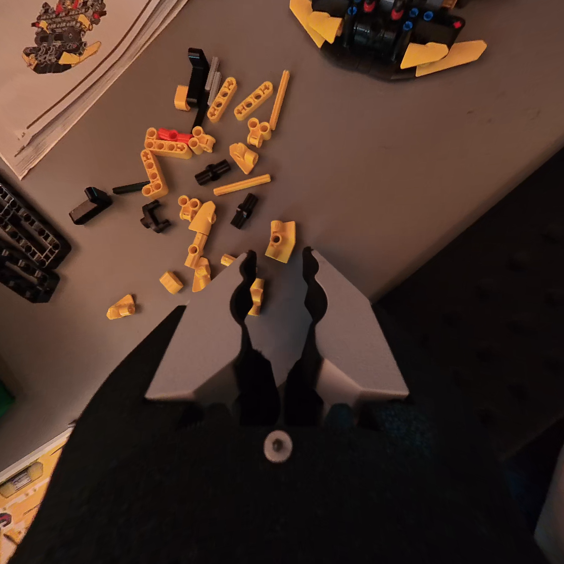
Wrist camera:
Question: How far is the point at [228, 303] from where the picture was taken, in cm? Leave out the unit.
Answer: 9.5

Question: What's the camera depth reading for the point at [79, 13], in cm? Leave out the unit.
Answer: 17.8

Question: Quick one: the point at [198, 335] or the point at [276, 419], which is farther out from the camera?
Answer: point at [276, 419]

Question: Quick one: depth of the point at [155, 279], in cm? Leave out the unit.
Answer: 16.8

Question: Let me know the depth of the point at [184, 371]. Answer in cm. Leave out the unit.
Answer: 6.9

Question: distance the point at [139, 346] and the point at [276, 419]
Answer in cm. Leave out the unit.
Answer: 10.8

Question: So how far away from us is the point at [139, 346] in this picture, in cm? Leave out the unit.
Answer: 7.7

